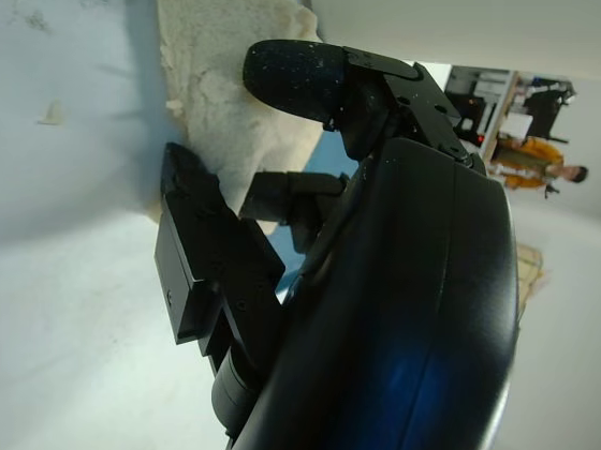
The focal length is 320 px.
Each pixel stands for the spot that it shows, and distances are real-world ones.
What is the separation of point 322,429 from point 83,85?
0.387 ft

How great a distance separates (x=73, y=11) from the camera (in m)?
0.09

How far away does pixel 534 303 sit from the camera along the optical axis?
3.08m

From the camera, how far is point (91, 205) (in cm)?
11.8

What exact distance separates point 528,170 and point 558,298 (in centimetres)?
127.1

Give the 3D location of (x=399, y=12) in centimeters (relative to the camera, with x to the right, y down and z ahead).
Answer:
(4.6, -10.0, 14.9)

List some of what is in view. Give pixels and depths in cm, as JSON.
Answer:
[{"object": "bread", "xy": [223, 89], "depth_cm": 12.1}]

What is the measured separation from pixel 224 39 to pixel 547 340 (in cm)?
385.8

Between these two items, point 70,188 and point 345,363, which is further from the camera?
point 70,188

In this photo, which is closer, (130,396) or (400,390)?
(400,390)

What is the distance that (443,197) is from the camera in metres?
0.06

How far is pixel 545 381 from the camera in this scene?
9.861 ft

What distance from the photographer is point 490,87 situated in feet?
10.77

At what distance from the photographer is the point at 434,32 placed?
15.1 cm

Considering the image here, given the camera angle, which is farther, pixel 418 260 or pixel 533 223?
pixel 533 223

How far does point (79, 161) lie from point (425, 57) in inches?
6.59

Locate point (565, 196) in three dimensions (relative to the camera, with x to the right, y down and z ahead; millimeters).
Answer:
(2692, -292, 3360)

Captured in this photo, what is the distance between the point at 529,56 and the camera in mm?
142
